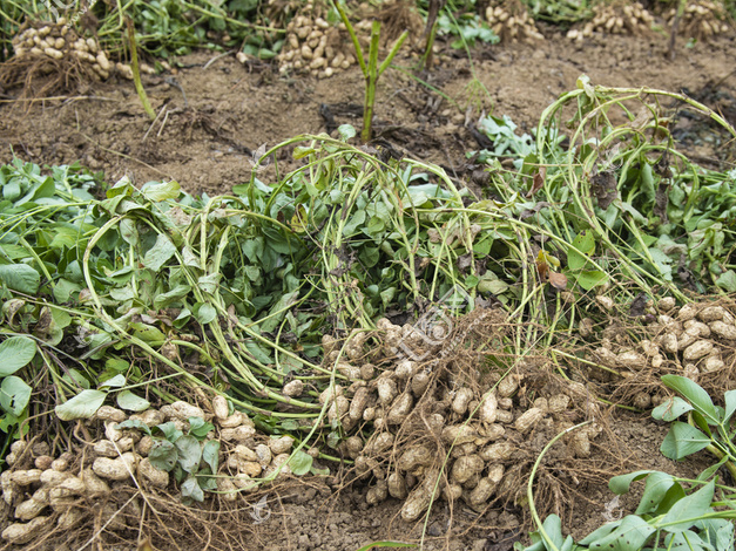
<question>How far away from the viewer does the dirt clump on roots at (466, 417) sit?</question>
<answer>59.6cm</answer>
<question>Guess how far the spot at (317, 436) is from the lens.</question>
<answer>64.5cm</answer>
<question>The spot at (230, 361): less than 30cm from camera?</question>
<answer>nope</answer>
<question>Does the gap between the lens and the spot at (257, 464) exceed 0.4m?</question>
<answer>yep</answer>
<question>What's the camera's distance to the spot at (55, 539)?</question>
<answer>55.9cm</answer>
